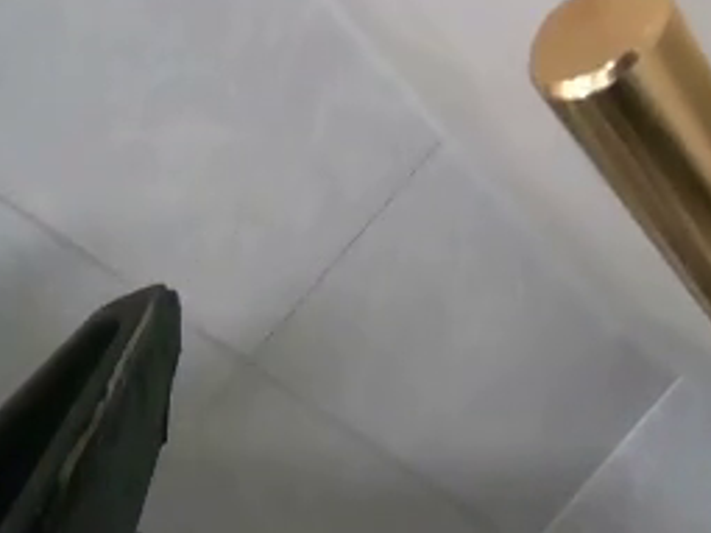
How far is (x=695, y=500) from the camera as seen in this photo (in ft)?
2.53

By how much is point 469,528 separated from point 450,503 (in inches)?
1.64

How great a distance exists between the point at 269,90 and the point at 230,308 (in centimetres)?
14.8

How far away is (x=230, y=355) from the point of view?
63.8 centimetres

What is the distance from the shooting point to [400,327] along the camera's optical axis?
2.226ft

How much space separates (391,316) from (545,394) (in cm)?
17.8

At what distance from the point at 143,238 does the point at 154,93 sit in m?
0.09

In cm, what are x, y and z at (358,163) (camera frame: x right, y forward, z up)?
(0.3, 60.9, 6.6)

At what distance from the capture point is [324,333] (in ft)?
2.16

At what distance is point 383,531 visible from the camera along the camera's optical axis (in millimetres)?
758

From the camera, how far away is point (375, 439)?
71.5 centimetres

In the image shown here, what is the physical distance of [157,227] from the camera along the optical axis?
1.909 feet

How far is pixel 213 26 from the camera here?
0.54m

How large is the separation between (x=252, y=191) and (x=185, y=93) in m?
0.07

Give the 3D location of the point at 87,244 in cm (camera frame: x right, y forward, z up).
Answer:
(-15.9, 57.2, 1.2)

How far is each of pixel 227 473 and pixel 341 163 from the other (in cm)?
24.6

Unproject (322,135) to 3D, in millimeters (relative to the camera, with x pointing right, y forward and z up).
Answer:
(-19, 592, 82)

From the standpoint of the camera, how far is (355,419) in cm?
69.9
